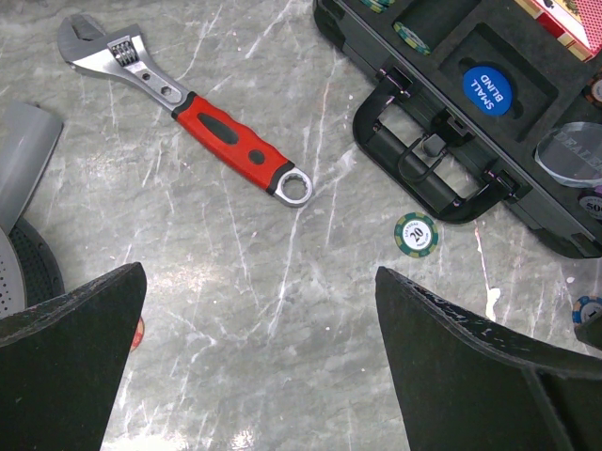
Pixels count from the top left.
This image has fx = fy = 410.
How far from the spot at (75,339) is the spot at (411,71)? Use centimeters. approximately 31.5 centimeters
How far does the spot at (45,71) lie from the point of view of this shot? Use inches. approximately 13.0 inches
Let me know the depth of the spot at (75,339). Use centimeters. approximately 9.5 centimeters
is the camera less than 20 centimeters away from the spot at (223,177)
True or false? false
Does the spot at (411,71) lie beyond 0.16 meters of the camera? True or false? true
